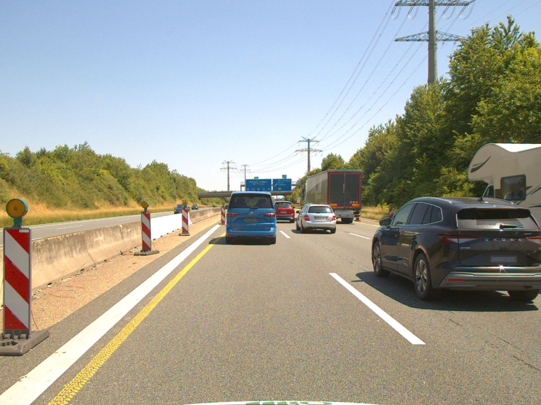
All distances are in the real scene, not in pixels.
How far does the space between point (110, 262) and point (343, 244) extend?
910 cm

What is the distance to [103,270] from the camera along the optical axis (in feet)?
39.9

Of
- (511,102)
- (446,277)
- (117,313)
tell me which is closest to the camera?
(117,313)

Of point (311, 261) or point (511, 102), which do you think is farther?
point (511, 102)

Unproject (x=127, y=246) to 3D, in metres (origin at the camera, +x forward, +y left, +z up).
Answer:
(16.66, 4.38, -1.29)

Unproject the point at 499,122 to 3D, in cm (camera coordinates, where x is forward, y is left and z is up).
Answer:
(3228, -1345, 449)

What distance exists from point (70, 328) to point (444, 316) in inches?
191

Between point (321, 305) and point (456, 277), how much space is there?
6.50 feet

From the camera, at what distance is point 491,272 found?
774cm

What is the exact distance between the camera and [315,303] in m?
8.31

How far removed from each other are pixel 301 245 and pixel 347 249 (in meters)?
2.04

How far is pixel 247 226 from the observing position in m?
19.5

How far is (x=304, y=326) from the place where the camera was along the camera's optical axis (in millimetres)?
6861

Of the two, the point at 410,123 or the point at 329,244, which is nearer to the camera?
the point at 329,244

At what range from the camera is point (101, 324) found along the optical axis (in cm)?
675

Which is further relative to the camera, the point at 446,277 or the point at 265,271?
the point at 265,271

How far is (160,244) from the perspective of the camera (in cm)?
1946

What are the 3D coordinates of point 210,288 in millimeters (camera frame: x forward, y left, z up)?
(9585, 1059, -1441)

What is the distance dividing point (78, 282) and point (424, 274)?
6297 mm

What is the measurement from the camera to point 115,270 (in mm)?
12191

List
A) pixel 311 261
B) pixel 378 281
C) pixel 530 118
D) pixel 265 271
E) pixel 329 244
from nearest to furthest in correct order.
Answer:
pixel 378 281, pixel 265 271, pixel 311 261, pixel 329 244, pixel 530 118

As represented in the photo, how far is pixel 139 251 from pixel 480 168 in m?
10.3

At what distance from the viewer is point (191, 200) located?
2454 centimetres
